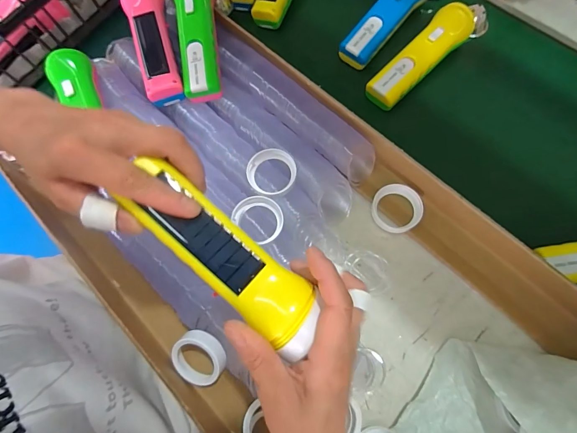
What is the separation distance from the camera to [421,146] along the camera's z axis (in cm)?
47.6

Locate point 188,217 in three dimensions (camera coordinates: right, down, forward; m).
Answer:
(-0.063, 0.000, 0.213)

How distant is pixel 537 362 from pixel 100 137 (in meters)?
0.404

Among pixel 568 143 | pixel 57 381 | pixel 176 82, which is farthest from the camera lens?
pixel 568 143

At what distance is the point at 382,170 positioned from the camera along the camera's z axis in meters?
0.397

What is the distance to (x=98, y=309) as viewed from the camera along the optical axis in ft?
1.113

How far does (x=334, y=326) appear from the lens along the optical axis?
201 mm

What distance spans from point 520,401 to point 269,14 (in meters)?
0.532

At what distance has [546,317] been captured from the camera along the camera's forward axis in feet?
1.108

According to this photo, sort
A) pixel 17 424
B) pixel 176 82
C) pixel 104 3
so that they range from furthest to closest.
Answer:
1. pixel 104 3
2. pixel 176 82
3. pixel 17 424

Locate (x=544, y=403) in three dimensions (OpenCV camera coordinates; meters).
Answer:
(0.212, 0.155, 0.278)

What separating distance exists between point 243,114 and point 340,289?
0.927 feet

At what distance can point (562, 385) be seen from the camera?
279 millimetres

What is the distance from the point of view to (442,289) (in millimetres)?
360

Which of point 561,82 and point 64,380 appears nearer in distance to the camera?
point 64,380

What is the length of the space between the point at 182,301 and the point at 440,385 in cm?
27.3

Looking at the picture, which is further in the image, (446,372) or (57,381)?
(446,372)

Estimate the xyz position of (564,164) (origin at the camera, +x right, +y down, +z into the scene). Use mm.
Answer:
(350, -65, 426)

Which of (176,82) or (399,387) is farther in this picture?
(176,82)

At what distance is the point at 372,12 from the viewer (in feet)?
1.470

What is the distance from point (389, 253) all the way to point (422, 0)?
36.2cm

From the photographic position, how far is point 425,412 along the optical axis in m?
0.325

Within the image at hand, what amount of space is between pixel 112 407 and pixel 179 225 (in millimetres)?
160
